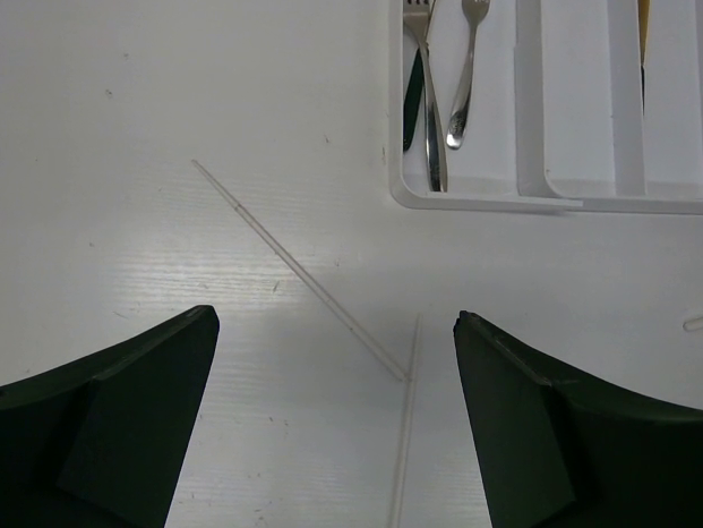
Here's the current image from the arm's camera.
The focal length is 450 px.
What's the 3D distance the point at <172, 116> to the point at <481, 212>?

Around 9.9 inches.

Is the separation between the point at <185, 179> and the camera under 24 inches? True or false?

True.

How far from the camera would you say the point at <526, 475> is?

Approximately 3.5 inches.

